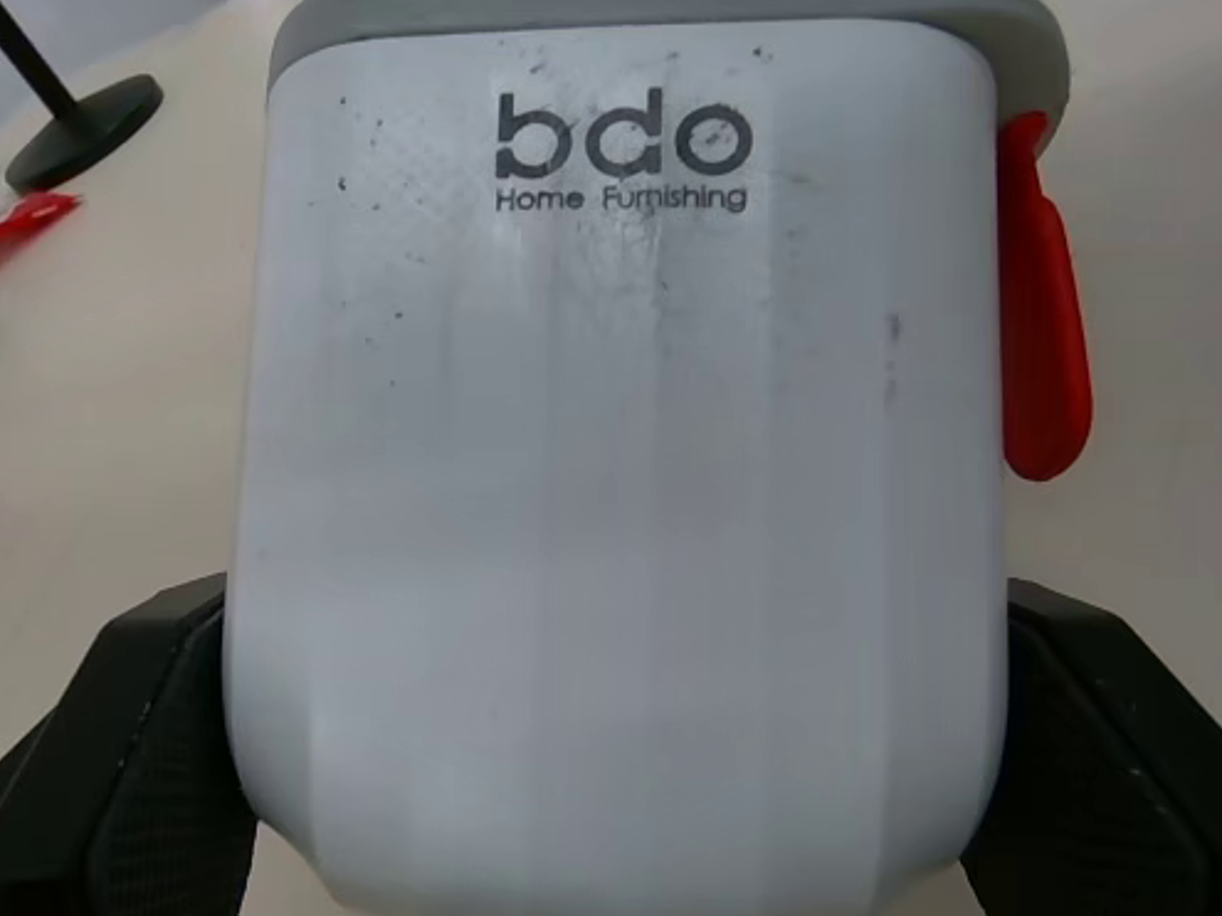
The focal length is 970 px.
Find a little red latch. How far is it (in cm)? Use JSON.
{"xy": [1043, 329], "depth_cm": 8.4}
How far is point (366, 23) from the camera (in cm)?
7.8
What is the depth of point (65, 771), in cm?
6.3
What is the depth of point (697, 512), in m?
0.068
